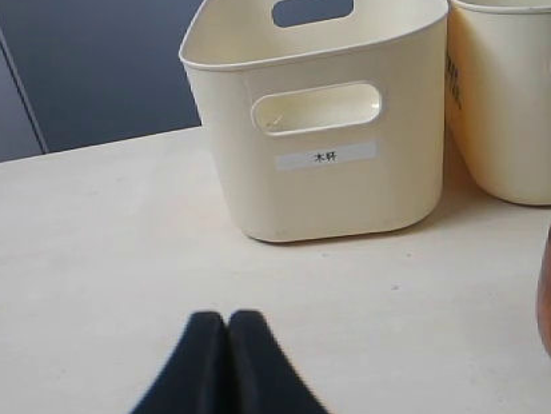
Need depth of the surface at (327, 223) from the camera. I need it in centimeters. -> 49
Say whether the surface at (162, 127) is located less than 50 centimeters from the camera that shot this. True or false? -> false
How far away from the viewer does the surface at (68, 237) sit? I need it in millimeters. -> 569
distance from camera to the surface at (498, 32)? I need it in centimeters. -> 44
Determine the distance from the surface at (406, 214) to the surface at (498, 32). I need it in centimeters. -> 14
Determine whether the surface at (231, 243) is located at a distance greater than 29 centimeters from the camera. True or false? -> true
